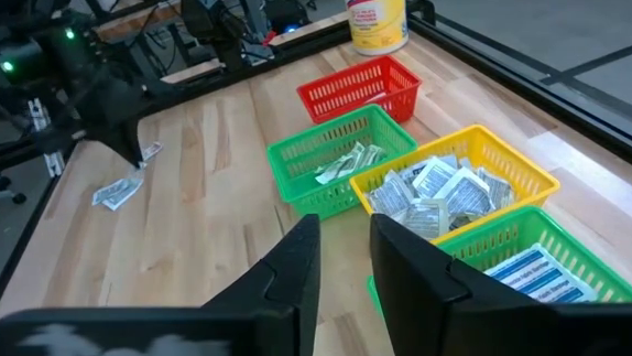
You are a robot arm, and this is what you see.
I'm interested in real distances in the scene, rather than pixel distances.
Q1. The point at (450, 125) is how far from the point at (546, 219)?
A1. Roughly 0.217 meters.

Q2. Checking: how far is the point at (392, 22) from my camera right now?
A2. 0.615 meters from the camera.

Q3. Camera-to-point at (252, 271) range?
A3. Roughly 0.071 meters from the viewpoint.

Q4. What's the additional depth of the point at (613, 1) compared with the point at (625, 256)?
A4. Roughly 1.843 meters.

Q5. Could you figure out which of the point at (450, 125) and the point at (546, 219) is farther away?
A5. The point at (450, 125) is further.

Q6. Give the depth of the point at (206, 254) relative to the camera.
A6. Around 0.409 meters.

